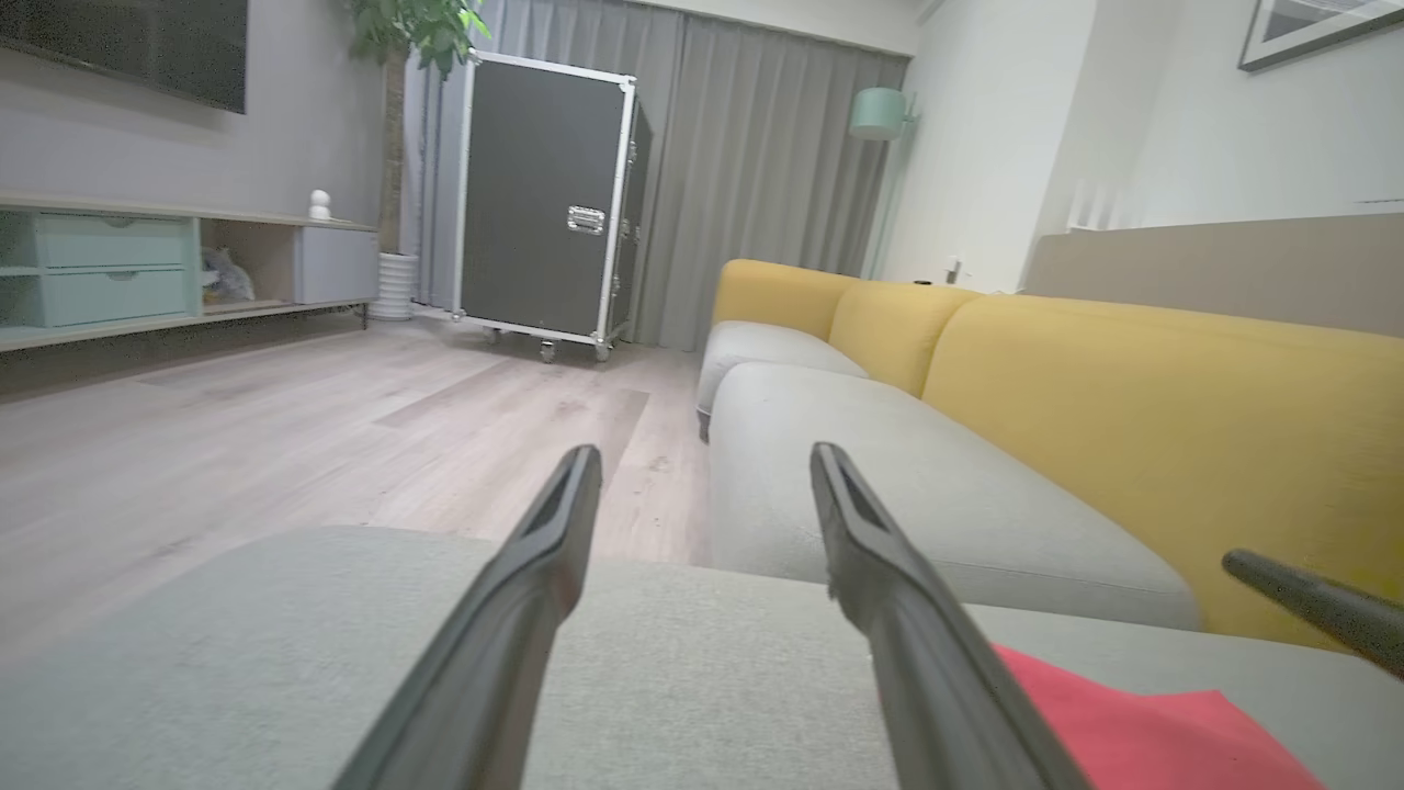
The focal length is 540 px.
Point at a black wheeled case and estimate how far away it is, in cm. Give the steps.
Position in the image: (542, 198)
Edge pixels: (529, 334), (565, 65)
Size in pixels = √((565 − 529)² + (334 − 65)²) = 271 px
Physical size ≈ 116.9 cm
Distance = focal length × physical size / size in pixels = 540 × 116.9 / 271 = 232.9 cm
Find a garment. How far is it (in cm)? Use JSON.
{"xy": [1142, 735], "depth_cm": 23.4}
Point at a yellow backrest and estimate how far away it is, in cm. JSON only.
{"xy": [1151, 417], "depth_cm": 80.2}
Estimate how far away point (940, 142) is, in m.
2.58
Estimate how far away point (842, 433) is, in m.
0.90
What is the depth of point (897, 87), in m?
3.29
